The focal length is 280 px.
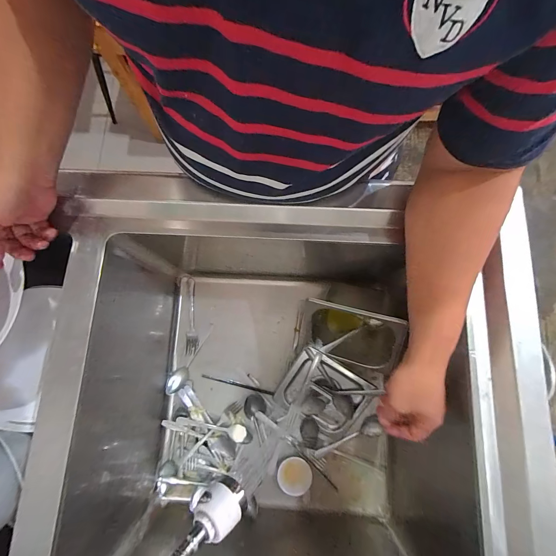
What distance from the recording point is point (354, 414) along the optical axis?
0.591m

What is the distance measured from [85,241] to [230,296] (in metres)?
0.336

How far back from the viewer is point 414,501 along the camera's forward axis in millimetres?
479

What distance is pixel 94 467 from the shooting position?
560 millimetres

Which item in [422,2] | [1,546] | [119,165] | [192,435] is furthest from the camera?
[119,165]

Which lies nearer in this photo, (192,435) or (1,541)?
(1,541)

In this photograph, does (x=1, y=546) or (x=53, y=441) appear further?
(x=1, y=546)

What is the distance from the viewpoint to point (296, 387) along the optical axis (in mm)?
611

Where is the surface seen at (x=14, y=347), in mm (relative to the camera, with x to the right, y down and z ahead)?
(-411, 108, 431)

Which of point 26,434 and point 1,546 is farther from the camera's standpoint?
point 26,434

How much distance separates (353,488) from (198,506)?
0.425 m

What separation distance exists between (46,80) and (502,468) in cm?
70.2

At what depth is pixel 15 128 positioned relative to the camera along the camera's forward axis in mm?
312

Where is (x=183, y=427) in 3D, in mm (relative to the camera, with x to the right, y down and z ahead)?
(-211, 333, 617)

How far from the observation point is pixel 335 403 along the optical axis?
59.7 centimetres

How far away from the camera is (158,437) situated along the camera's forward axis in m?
0.604

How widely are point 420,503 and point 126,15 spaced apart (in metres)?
0.715

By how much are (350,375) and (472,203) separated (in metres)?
0.414

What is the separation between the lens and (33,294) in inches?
17.60

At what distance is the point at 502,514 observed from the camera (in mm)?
324

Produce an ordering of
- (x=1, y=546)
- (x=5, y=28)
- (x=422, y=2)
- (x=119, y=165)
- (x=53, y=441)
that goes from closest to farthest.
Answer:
(x=422, y=2), (x=5, y=28), (x=53, y=441), (x=1, y=546), (x=119, y=165)

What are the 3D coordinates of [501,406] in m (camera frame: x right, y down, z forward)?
(0.273, 0.157, 0.338)
